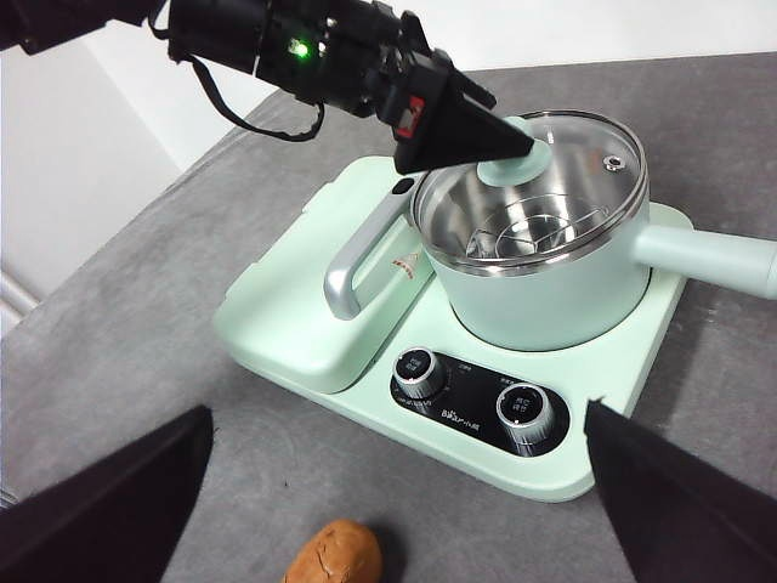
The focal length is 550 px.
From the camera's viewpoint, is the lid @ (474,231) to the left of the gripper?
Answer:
No
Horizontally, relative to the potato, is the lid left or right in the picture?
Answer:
right
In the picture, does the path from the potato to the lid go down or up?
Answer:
up
